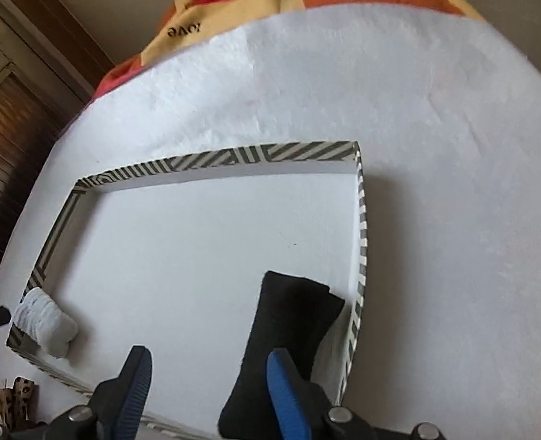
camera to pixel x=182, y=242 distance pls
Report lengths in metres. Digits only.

0.269

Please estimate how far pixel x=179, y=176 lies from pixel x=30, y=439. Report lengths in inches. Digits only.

11.1

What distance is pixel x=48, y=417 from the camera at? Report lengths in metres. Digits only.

0.195

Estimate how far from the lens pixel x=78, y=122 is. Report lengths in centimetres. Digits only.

44.3

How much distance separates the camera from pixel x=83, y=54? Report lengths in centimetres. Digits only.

62.5

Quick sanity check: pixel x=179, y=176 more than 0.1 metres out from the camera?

Yes.

